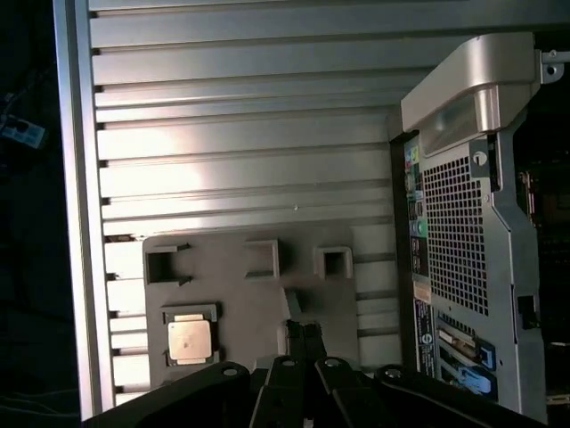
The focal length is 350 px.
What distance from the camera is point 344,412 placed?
0.085 meters

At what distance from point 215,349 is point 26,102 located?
1277 mm

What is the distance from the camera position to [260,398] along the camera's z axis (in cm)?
9.0

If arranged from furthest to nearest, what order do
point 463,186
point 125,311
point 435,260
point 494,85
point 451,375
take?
1. point 125,311
2. point 451,375
3. point 435,260
4. point 463,186
5. point 494,85

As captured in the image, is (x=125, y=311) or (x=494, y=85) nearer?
(x=494, y=85)

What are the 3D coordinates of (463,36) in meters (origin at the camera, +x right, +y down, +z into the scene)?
(0.194, -0.199, 0.376)

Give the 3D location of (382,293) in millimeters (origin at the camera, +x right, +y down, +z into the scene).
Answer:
(106, 78, 376)

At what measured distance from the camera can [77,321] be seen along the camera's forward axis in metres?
0.367

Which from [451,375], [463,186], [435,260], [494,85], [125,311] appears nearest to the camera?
[494,85]

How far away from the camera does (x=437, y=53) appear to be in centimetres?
37.6

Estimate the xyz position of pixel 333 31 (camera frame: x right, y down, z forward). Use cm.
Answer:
(5.4, -20.2, 37.5)

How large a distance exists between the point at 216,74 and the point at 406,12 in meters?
0.214

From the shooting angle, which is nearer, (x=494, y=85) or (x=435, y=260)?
(x=494, y=85)

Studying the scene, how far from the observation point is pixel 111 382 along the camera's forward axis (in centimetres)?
36.9

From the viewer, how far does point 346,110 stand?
0.376 m

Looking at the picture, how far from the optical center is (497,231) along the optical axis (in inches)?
8.61

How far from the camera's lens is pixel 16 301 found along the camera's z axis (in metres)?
1.183

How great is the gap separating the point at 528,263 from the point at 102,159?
38.5cm

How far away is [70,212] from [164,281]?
13.2cm

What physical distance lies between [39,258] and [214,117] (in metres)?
1.133

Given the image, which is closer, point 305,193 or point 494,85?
point 494,85

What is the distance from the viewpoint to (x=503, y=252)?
21.3 centimetres

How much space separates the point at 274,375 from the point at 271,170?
28.7 centimetres
